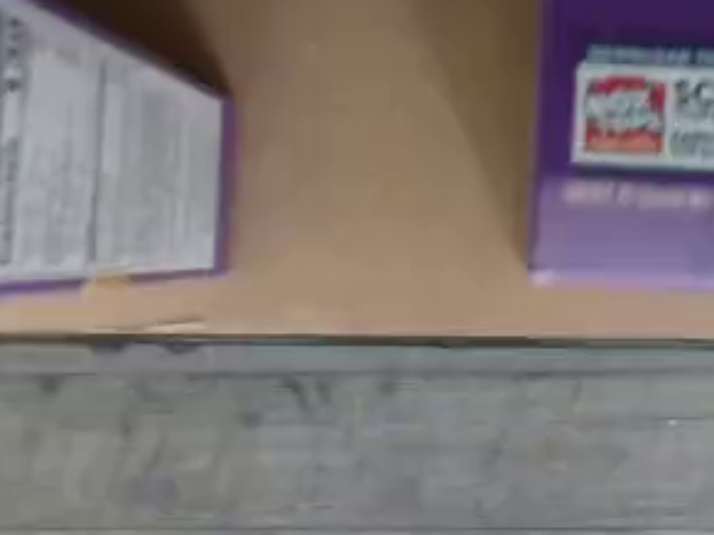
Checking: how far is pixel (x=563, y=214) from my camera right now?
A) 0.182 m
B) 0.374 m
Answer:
A
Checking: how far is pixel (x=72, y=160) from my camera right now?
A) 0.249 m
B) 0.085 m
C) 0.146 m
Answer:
A
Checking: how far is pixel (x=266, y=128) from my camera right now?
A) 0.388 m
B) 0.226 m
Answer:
A
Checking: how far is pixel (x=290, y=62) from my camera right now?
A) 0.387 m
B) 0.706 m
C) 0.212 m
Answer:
A
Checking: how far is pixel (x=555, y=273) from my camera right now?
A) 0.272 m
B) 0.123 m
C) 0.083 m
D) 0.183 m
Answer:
D
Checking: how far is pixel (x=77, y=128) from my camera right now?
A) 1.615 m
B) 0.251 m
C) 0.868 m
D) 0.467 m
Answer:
B
